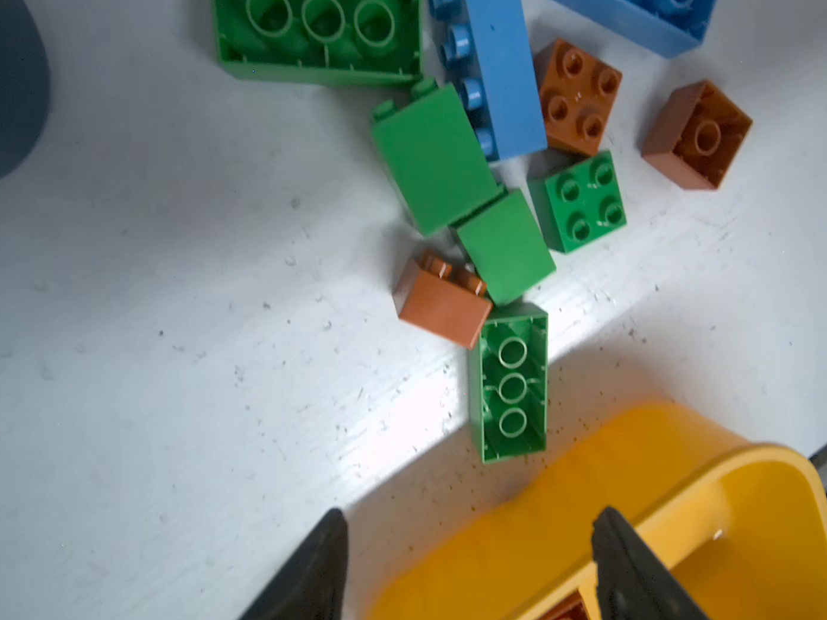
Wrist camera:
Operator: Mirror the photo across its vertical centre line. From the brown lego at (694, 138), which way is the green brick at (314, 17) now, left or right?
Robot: Right
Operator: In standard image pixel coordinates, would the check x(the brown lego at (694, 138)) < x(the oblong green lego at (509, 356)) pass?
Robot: No
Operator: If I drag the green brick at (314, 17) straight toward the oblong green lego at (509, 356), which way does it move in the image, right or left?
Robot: Right
